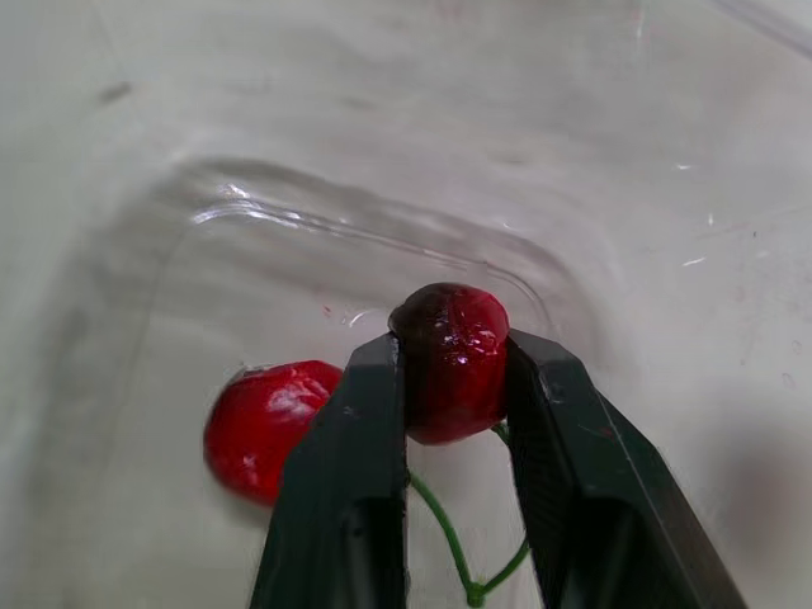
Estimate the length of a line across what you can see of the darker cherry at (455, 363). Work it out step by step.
Real span: about 2.9 cm
Edges: (443, 283), (467, 436)
Span in the image = sqrt((467 - 443)^2 + (436 - 283)^2) = 155 px
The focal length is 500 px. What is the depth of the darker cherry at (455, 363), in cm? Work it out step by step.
Distance from the camera = focal length * real span / span in the image = 500 * 2.9 / 155 = 9.4 cm
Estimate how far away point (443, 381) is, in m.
0.09
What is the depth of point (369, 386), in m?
0.08
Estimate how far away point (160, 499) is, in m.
0.10
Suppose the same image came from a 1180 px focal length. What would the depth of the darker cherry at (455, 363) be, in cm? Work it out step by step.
Distance from the camera = focal length * real span / span in the image = 1180 * 2.9 / 155 = 22.1 cm
